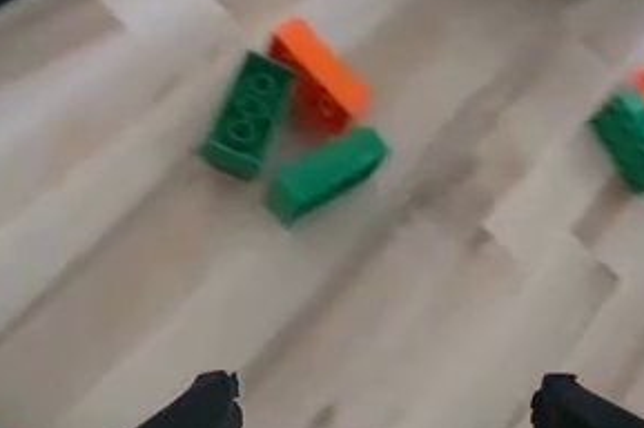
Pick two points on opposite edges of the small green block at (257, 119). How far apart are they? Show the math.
Real size ≈ 3.1 cm
Edges: (224, 104), (276, 128)
Size in pixels = √((276 − 224)² + (128 − 104)²) = 57 px
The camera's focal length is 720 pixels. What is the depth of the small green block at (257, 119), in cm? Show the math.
Depth = focal length × real size ÷ size in pixels = 720 × 3.1 ÷ 57 = 39.2 cm
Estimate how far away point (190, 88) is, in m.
0.405
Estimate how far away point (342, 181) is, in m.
0.382
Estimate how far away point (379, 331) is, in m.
0.394
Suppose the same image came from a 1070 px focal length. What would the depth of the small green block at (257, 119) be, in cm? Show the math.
Depth = focal length × real size ÷ size in pixels = 1070 × 3.1 ÷ 57 = 58.2 cm
